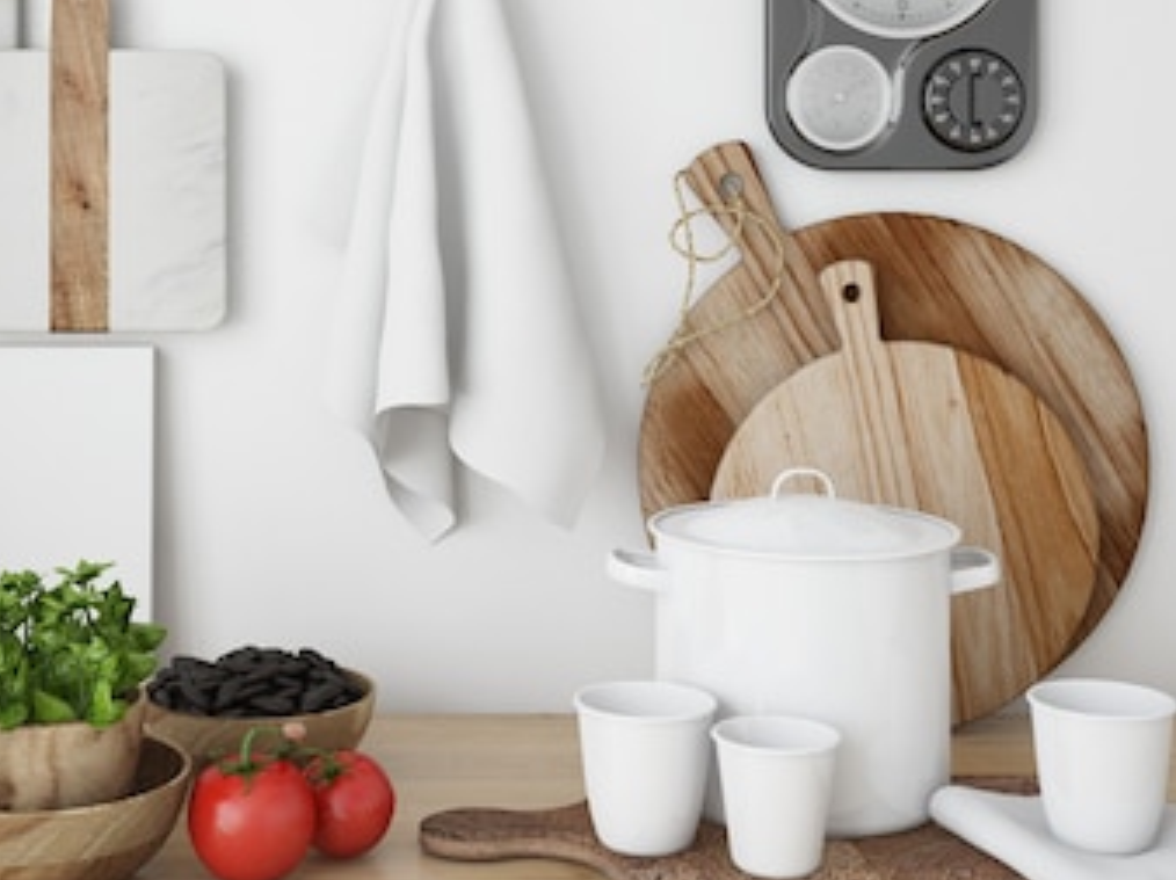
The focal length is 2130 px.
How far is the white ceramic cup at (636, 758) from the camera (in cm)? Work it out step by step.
Opposite edges: (645, 680), (645, 858)
Actual size ≈ 10.9 cm
Size in the image = 858 − 680 = 178 px
Depth = focal length × actual size / size in the image = 2130 × 10.9 / 178 = 130.4 cm
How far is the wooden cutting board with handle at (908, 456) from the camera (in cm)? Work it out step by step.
Opposite edges: (781, 381), (1070, 650)
Actual size ≈ 30.2 cm
Size in the image = √((1070 − 781)² + (650 − 381)²) = 395 px
Depth = focal length × actual size / size in the image = 2130 × 30.2 / 395 = 162.9 cm
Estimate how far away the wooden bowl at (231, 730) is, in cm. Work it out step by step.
Opposite edges: (148, 733), (376, 708)
Actual size ≈ 15.4 cm
Size in the image = √((376 − 148)² + (733 − 708)²) = 229 px
Depth = focal length × actual size / size in the image = 2130 × 15.4 / 229 = 143.2 cm
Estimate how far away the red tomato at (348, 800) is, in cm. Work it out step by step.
Opposite edges: (352, 750), (352, 860)
Actual size ≈ 6.9 cm
Size in the image = 860 − 750 = 110 px
Depth = focal length × actual size / size in the image = 2130 × 6.9 / 110 = 133.6 cm
